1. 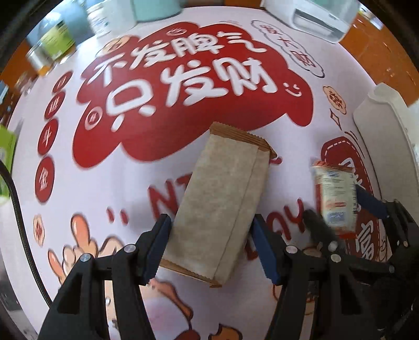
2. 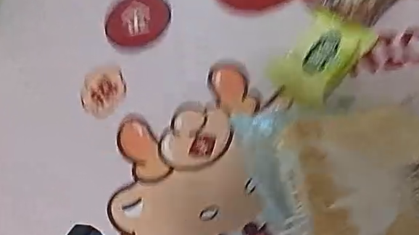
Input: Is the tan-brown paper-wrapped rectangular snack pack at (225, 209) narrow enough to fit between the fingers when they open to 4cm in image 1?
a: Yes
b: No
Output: b: No
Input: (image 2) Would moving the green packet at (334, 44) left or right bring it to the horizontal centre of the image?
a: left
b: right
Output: a: left
